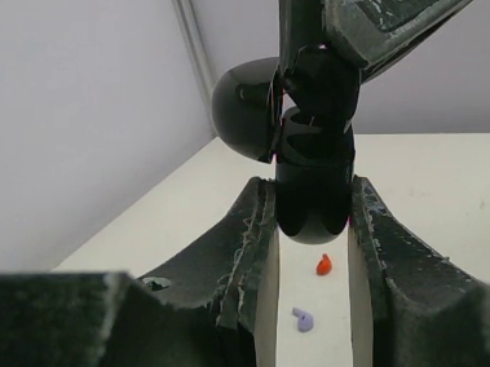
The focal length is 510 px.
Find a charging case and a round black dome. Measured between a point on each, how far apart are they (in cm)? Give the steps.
Charging case: pixel (313, 182), depth ≈ 12.3 cm
Round black dome: pixel (245, 115), depth ≈ 12.3 cm
Gap in the image plane ≈ 2.3 cm
Depth gap = 12.3 - 12.3 = 0.0 cm
Total distance = √(gap in the image plane² + depth gap²) = √(2.3² + 0.0²) = 2.3 cm
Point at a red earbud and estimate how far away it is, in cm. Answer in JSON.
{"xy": [325, 264], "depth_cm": 56.1}
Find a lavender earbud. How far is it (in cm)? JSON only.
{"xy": [304, 319], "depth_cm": 49.3}
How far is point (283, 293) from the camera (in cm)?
54.2
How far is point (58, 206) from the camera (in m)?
0.719
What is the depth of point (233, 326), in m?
0.064
